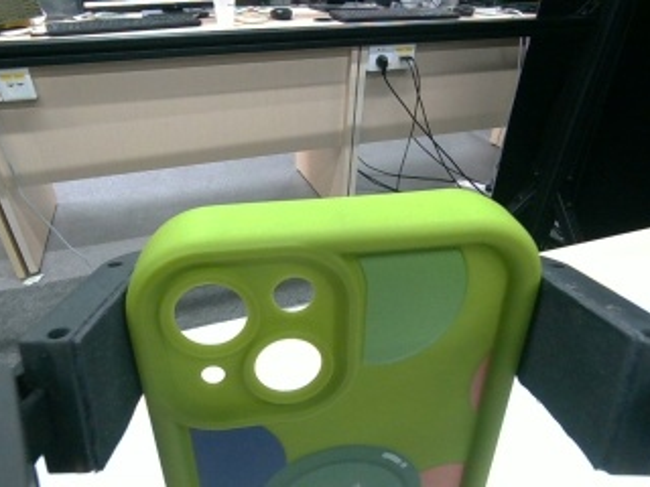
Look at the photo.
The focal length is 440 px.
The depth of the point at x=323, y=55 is 1.5 m.
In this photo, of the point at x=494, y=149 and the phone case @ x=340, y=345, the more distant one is the point at x=494, y=149.
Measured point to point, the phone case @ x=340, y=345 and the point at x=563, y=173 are 1.5 m apart.
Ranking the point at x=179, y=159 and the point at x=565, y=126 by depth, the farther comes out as the point at x=179, y=159.
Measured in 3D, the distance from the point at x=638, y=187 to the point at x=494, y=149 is 1.3 m.
